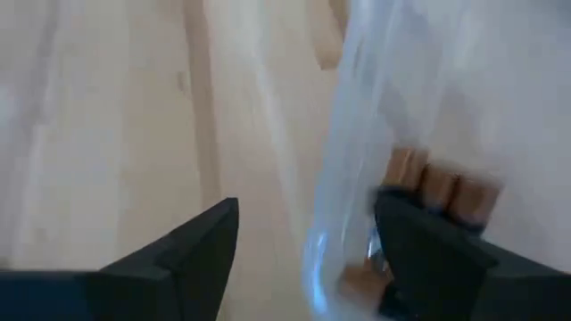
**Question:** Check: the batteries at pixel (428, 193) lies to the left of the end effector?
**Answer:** No

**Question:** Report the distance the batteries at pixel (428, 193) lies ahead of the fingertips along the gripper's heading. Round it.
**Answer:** 1 centimeter

